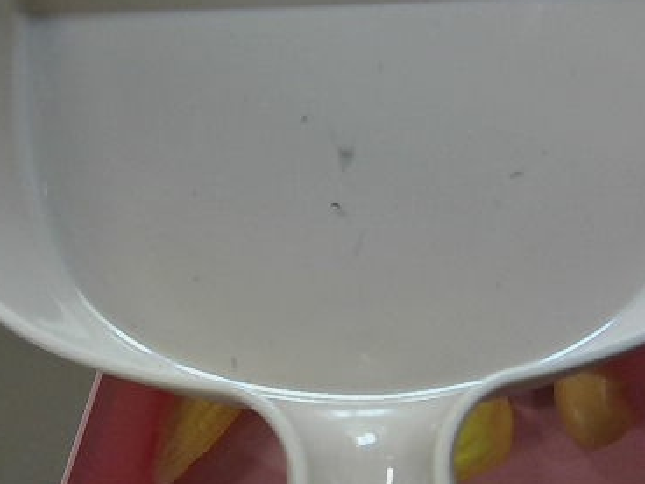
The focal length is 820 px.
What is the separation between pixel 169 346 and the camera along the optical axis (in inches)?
8.23

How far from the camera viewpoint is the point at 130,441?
0.464m

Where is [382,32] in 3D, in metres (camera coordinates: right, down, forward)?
(0.018, -0.061, 0.243)

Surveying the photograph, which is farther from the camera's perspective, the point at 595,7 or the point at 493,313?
the point at 595,7

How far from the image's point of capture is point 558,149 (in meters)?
0.229

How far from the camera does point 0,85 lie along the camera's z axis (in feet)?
0.776

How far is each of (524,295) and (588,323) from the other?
1.7 centimetres

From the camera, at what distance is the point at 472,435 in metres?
0.438

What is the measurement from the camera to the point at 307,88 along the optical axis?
9.41 inches

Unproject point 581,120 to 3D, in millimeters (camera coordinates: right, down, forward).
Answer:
(73, -34, 232)

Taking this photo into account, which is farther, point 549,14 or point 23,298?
point 549,14

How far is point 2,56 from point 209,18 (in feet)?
0.201

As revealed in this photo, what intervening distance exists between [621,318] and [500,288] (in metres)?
0.030

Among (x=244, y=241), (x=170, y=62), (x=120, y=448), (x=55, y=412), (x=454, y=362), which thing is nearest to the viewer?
(x=454, y=362)

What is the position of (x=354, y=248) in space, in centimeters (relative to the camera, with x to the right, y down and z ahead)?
(0.9, 0.2, 22.1)

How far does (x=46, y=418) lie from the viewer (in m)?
0.541

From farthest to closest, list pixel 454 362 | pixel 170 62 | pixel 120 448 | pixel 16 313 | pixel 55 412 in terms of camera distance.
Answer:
pixel 55 412 → pixel 120 448 → pixel 170 62 → pixel 454 362 → pixel 16 313

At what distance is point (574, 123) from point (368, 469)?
13.5cm

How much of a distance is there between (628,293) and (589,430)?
238 millimetres

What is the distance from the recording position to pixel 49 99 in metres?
0.241

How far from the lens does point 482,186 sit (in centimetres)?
22.6

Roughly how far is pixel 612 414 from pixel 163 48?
0.301 m

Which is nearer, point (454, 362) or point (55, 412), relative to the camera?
point (454, 362)
